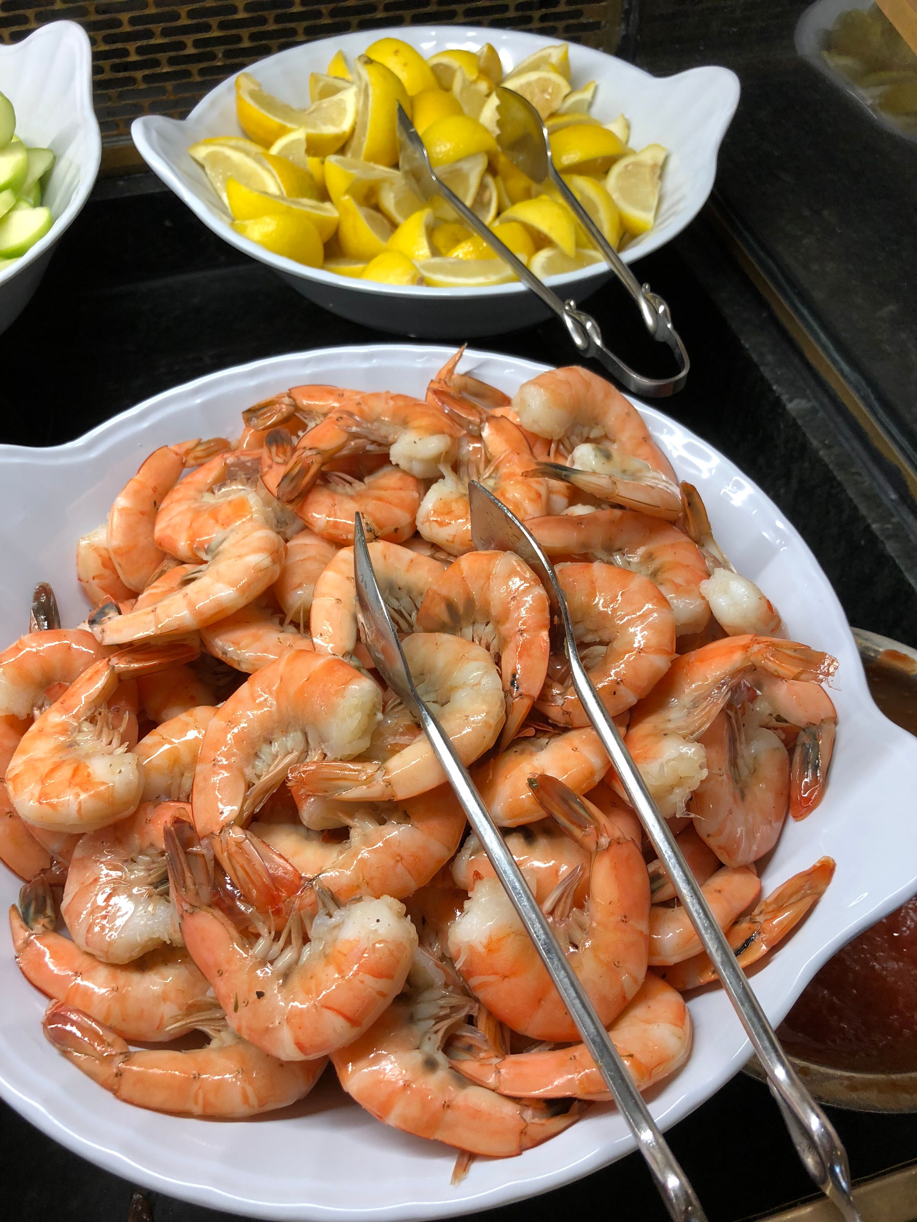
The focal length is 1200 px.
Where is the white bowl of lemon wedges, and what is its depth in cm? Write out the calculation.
Pixel: (367, 212)
Edge pixels: (162, 177), (714, 163)
Size in the image = √((714 - 162)² + (177 - 163)²) = 552 px
Actual size ≈ 29.7 cm
Depth = focal length × actual size / size in the image = 1200 × 29.7 / 552 = 64.6 cm
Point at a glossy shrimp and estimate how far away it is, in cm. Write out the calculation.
Pixel: (181, 1071)
Edge pixels: (47, 1036), (306, 1093)
Size in the image = √((306 - 47)² + (1093 - 1036)²) = 265 px
Actual size ≈ 8.8 cm
Depth = focal length × actual size / size in the image = 1200 × 8.8 / 265 = 39.8 cm
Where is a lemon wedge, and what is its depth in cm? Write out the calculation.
Pixel: (280, 208)
Edge pixels: (226, 196), (336, 221)
Size in the image = √((336 - 226)² + (221 - 196)²) = 113 px
Actual size ≈ 5.8 cm
Depth = focal length × actual size / size in the image = 1200 × 5.8 / 113 = 61.6 cm
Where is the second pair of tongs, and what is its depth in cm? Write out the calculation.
Pixel: (542, 168)
Edge pixels: (400, 106), (676, 390)
Size in the image = √((676 - 400)² + (390 - 106)²) = 396 px
Actual size ≈ 20.0 cm
Depth = focal length × actual size / size in the image = 1200 × 20.0 / 396 = 60.6 cm
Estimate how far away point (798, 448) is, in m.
0.614
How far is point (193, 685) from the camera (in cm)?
47.0
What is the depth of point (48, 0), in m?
0.654
